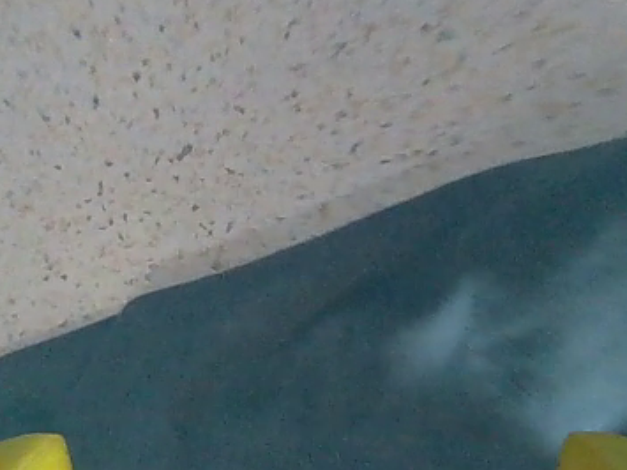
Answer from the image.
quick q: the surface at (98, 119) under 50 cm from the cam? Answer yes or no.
yes
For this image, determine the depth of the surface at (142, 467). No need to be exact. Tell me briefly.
Maybe 24 cm.
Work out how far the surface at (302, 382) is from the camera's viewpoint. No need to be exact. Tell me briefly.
Roughly 22 cm.
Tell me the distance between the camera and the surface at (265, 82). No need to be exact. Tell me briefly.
25 cm from the camera.
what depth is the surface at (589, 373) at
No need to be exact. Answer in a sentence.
It's about 19 cm away.
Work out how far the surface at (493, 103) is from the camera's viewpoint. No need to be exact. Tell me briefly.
Somewhere near 22 cm.
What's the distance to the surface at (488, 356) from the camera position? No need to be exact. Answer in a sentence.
It's roughly 20 cm from the lens.
